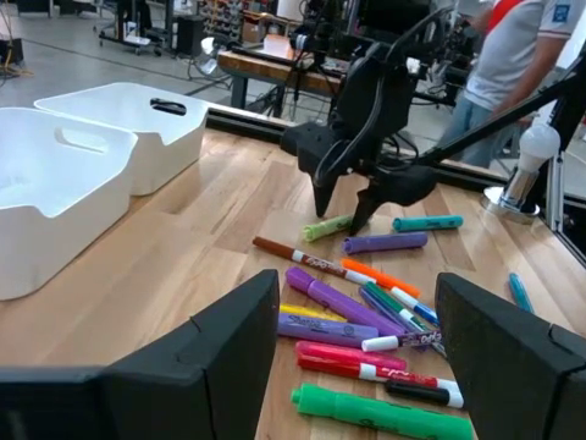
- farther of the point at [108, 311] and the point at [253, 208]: the point at [253, 208]
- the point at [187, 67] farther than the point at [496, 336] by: 455.2 cm
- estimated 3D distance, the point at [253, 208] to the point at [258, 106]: 171.9 cm
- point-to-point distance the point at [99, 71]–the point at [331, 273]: 453.1 cm
